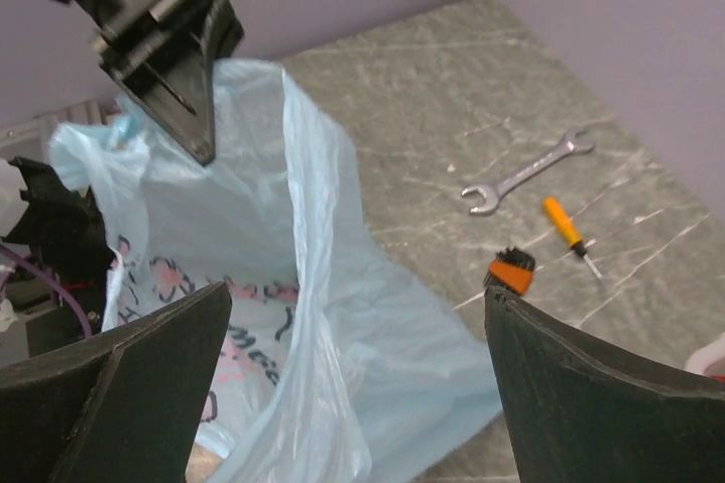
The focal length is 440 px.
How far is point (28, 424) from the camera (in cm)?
6.4
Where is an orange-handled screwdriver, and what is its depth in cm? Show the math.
Pixel: (556, 214)
Endpoints: (546, 199), (600, 279)
Size in pixels = sqrt((600 - 546)**2 + (279 - 199)**2) = 97 px
True size ~ 11.8 cm
Distance = focal length * true size / size in pixels = 440 * 11.8 / 97 = 53.5 cm
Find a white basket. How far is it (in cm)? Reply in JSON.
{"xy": [722, 358], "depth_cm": 38.2}
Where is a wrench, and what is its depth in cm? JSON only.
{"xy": [571, 145], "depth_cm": 62.2}
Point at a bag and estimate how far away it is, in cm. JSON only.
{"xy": [224, 214], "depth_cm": 34.4}
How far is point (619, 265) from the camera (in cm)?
53.6
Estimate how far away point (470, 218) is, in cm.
57.3
